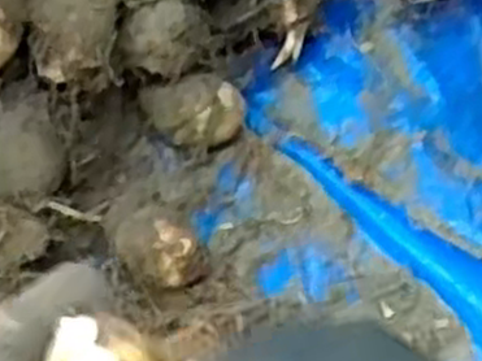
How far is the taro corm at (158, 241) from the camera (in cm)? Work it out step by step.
Edge pixels: (113, 246), (201, 246)
Real span ~ 4.5 cm
Span in pixels = 201 - 113 = 88 px
Focal length ~ 1040 px
Distance from the camera = focal length * real span / span in pixels = 1040 * 4.5 / 88 = 53.2 cm
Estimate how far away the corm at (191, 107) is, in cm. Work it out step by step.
Edge pixels: (140, 108), (245, 108)
Real span ~ 5.7 cm
Span in pixels = 245 - 140 = 105 px
Distance from the camera = focal length * real span / span in pixels = 1040 * 5.7 / 105 = 56.5 cm
